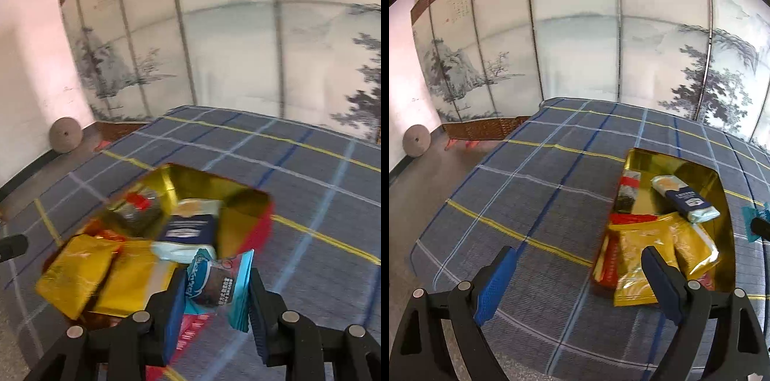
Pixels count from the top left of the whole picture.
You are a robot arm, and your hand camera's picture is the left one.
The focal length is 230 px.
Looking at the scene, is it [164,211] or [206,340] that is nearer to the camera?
[206,340]

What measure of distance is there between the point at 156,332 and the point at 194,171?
0.248 m

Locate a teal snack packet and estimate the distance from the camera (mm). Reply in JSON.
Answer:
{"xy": [219, 283], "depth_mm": 98}

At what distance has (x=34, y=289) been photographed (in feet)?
0.802

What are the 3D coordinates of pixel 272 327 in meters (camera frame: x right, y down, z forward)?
(0.028, 0.047, 0.063)

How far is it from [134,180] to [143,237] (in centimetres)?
15.2

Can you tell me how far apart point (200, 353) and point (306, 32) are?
41.42 inches

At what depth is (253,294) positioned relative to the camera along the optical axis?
85 millimetres

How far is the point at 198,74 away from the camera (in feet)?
3.640

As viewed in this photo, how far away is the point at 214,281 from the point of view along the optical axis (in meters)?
0.099

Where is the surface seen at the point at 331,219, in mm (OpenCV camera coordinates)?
(182, 34, 249)

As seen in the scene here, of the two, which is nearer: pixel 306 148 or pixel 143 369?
pixel 143 369

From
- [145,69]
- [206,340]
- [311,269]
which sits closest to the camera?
[206,340]

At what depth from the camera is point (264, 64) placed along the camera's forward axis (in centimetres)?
88.5

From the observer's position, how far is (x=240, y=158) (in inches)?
15.83

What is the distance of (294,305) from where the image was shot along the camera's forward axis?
0.576 ft

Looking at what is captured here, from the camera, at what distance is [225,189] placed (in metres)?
0.280

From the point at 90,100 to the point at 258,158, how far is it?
2123 mm
